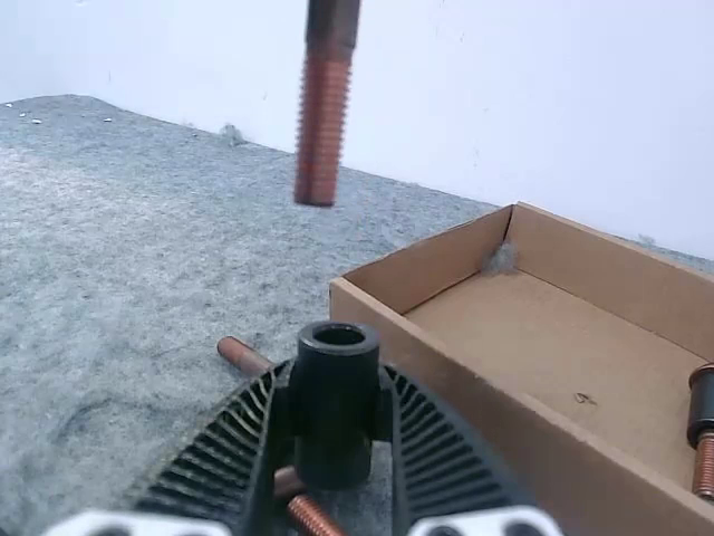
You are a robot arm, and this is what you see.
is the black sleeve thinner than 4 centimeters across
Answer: Yes.
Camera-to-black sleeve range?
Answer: 11.8 centimeters.
